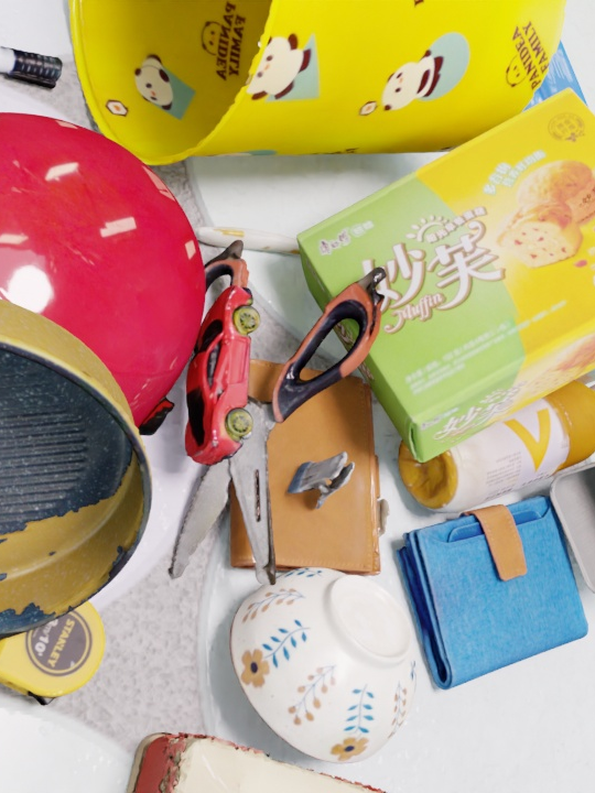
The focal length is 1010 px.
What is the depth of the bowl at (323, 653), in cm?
57.0
